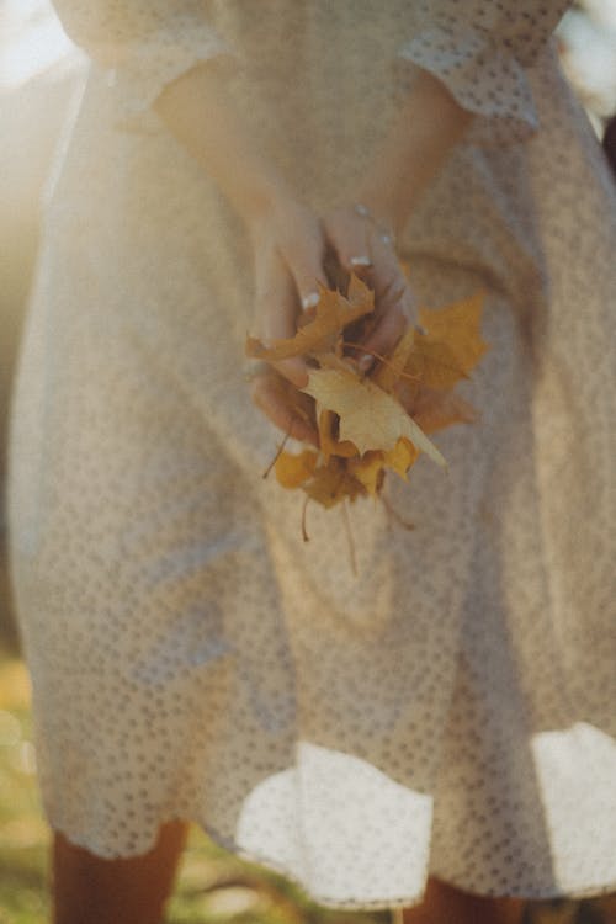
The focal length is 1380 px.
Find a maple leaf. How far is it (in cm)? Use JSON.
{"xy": [366, 413], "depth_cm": 94.3}
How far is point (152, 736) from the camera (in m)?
1.104
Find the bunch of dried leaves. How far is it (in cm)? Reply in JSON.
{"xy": [375, 397], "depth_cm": 95.2}
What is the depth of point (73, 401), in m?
1.141
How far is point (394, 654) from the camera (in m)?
1.102
